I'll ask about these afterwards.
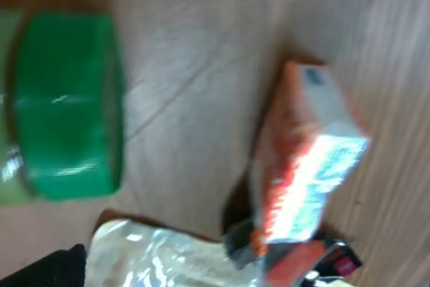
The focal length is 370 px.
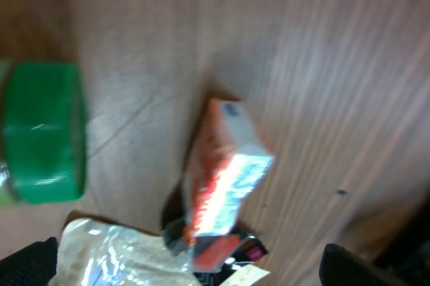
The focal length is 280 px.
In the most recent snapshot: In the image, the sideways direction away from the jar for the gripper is right.
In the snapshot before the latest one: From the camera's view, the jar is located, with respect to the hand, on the left.
